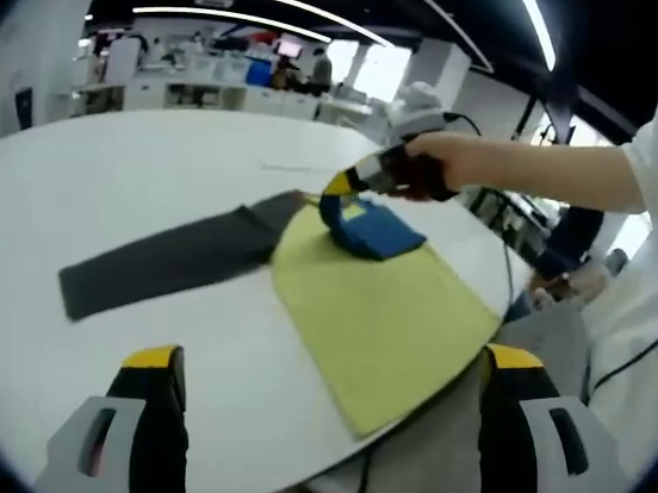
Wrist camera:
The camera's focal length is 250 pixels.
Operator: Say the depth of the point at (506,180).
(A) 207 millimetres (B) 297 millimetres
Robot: (A)
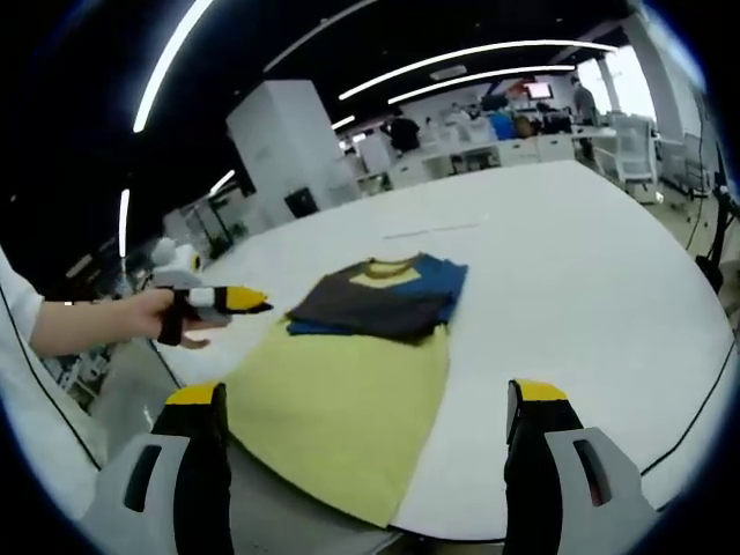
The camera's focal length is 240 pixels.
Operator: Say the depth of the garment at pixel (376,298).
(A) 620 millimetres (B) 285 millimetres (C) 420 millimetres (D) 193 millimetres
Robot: (C)
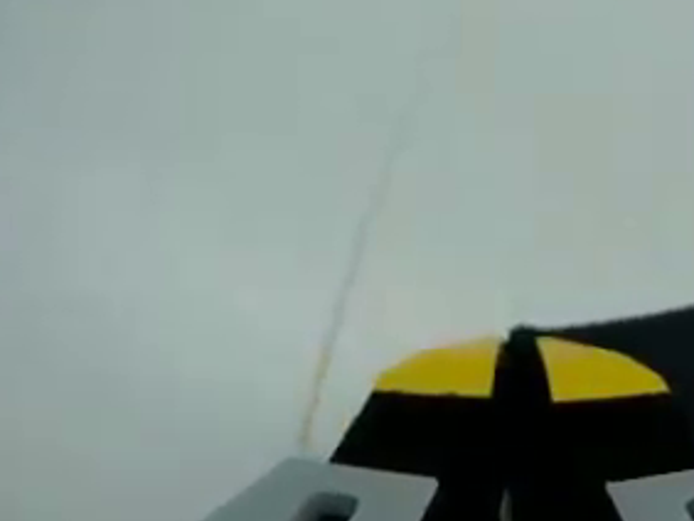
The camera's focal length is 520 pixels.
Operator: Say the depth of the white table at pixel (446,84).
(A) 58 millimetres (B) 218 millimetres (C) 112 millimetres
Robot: (B)
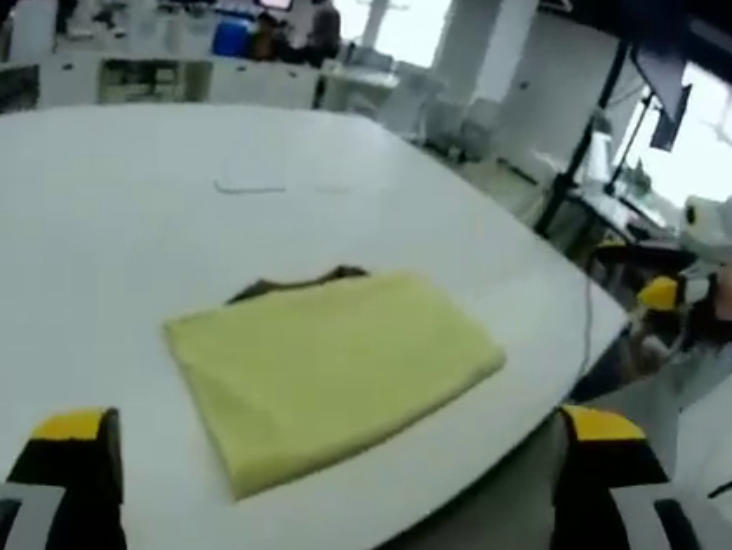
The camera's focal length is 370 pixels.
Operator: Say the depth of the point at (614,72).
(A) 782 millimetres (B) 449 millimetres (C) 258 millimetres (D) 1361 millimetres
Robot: (A)
